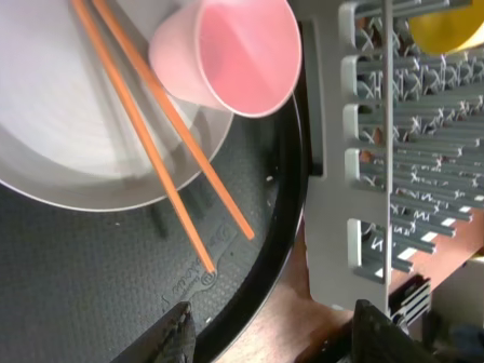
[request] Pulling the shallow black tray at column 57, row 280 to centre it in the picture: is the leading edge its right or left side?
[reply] right
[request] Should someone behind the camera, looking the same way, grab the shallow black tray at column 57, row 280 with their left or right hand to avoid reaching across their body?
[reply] left
